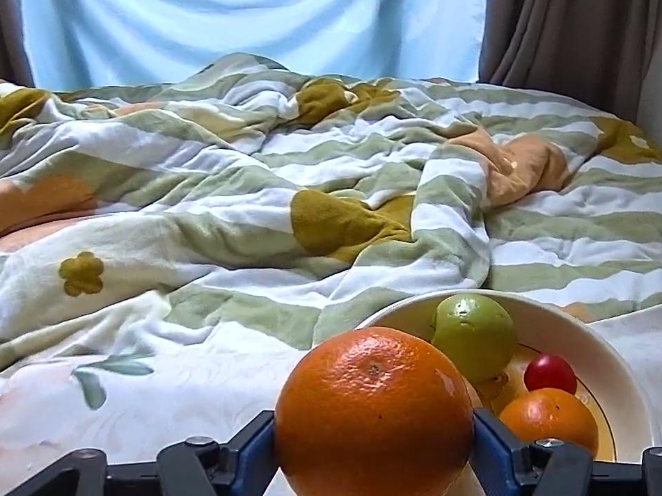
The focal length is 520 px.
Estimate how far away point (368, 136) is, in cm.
92.2
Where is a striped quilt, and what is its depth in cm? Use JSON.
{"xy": [250, 204], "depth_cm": 69.2}
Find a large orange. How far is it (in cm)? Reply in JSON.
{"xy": [374, 414], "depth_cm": 11.5}
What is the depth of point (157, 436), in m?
0.284
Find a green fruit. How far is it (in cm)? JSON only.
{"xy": [474, 330], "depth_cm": 29.1}
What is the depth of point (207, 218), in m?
0.675
